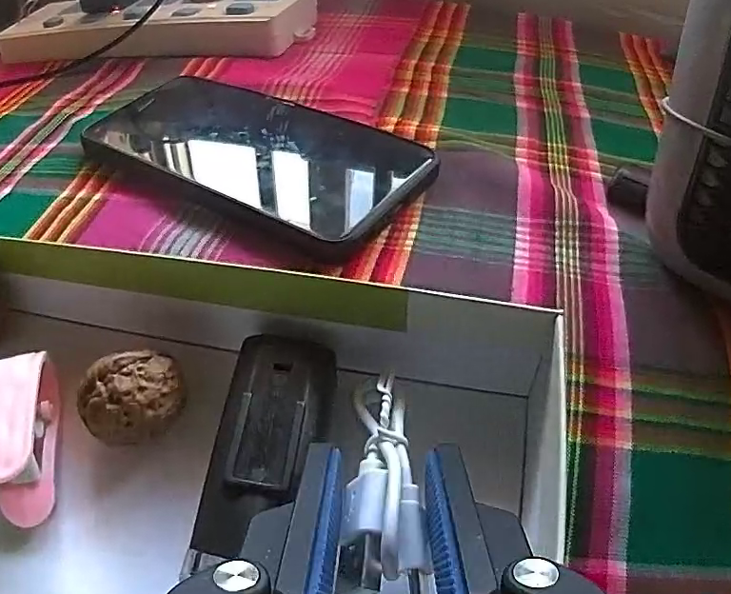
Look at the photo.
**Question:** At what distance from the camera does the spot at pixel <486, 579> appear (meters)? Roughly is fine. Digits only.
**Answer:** 0.08

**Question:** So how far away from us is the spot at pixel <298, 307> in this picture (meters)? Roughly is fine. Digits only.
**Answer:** 0.15

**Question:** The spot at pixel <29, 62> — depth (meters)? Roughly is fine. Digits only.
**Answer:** 0.37

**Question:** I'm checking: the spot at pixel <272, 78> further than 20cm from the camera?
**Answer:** Yep.

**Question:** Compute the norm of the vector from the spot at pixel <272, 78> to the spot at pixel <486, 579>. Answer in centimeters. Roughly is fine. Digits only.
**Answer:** 28

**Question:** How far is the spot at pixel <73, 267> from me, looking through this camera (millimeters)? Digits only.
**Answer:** 160

